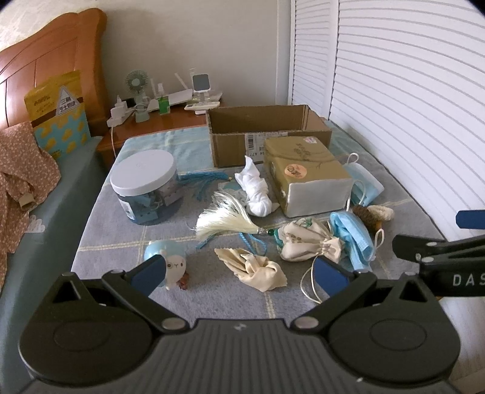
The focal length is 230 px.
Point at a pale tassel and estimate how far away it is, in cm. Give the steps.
Pixel: (226, 215)
Endpoints: (224, 192), (229, 230)
Size in pixels = √((229 − 224)² + (230 − 192)²) = 38 px
Physical size ≈ 5.3 cm
Distance = focal length × physical size / size in pixels = 230 × 5.3 / 38 = 32.1 cm
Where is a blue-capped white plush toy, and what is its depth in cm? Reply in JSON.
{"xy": [172, 251], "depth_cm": 22.5}
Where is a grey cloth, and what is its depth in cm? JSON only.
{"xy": [49, 253], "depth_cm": 41.0}
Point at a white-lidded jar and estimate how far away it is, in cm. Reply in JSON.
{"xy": [144, 181], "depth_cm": 27.1}
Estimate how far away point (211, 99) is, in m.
0.858
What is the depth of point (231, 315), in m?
0.210
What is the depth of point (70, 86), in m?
0.583
